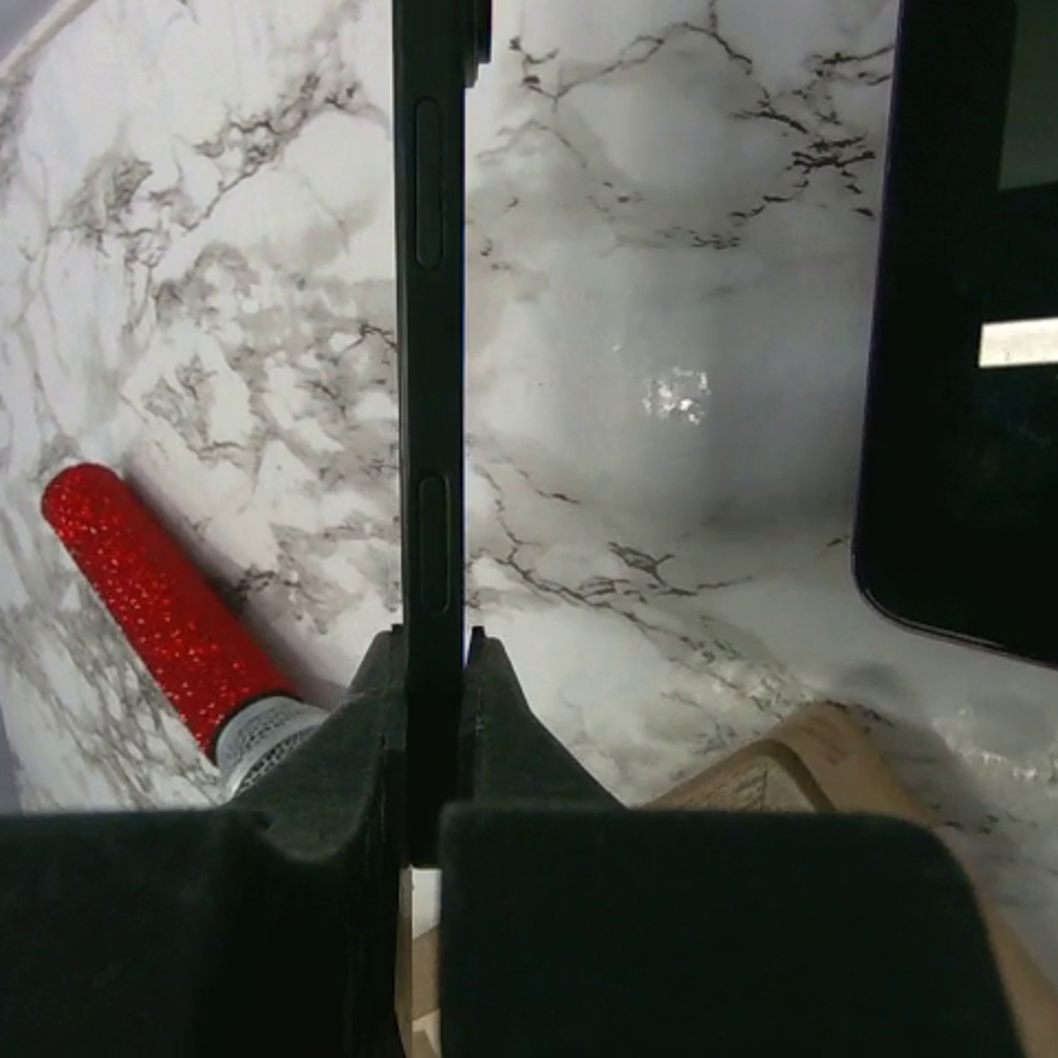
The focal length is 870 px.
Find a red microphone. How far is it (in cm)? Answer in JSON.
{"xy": [221, 682], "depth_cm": 30.9}
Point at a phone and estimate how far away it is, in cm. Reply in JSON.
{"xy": [441, 45], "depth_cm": 9.1}
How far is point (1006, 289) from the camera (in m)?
0.13
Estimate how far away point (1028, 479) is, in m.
0.13
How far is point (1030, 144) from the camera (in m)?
0.12
